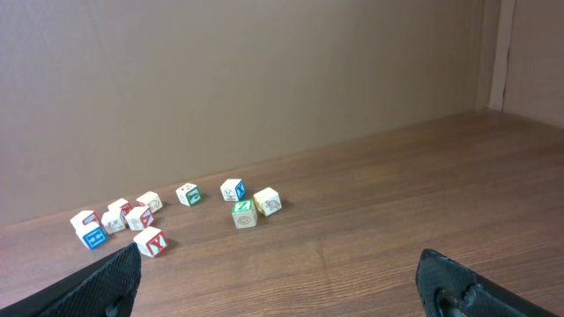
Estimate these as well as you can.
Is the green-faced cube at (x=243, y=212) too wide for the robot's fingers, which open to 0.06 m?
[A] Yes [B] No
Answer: [B]
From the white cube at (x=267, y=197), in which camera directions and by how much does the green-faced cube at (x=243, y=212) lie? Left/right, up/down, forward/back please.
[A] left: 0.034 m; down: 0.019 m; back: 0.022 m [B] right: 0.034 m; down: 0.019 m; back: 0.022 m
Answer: [A]
